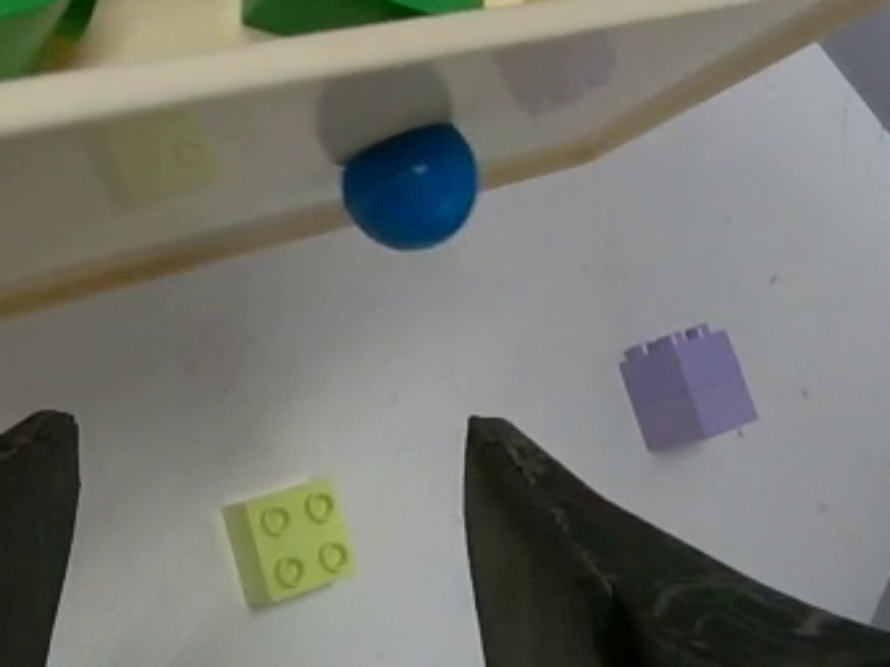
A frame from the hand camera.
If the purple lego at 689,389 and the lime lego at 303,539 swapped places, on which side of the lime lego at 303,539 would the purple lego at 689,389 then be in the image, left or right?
left
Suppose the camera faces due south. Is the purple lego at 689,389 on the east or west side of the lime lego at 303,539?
west
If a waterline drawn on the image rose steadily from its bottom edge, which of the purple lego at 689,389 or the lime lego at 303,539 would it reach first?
the lime lego
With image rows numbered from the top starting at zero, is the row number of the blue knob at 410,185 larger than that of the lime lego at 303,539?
no
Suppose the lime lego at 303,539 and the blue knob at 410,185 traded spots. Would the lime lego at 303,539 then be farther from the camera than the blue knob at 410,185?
no
